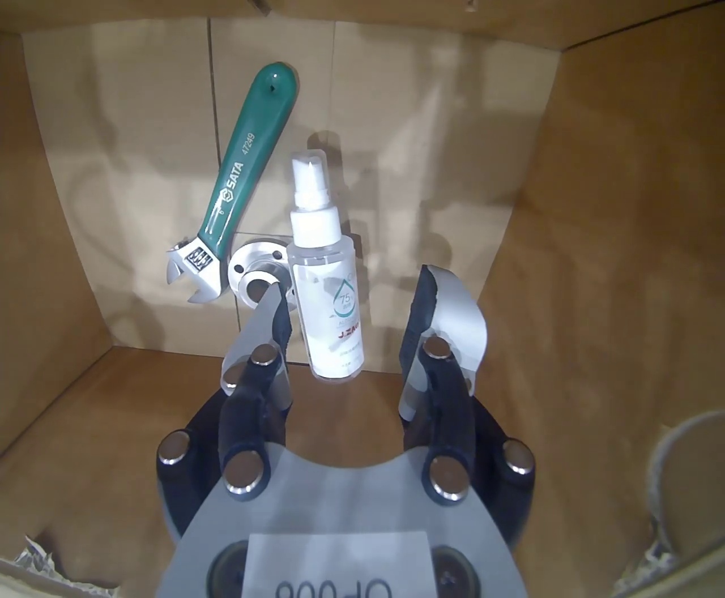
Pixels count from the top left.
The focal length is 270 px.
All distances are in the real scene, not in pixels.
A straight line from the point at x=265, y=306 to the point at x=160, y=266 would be 5.1 inches long.
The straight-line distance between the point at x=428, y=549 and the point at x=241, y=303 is 7.4 inches.
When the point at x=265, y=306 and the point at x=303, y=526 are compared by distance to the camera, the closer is the point at x=303, y=526.
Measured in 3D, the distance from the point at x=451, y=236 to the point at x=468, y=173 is 1.5 inches.
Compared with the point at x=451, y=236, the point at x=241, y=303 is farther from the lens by 1.2 inches.
